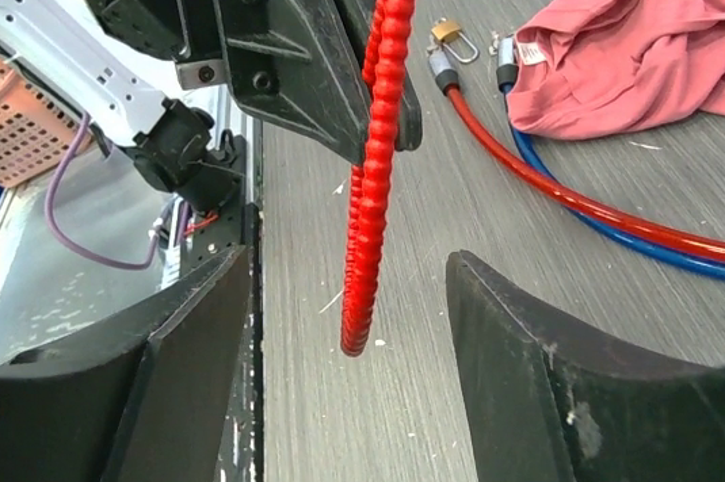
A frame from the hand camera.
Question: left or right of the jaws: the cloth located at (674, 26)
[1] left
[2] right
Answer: 2

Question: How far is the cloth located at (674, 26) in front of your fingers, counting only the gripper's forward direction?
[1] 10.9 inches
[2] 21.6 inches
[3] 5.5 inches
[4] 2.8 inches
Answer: 1

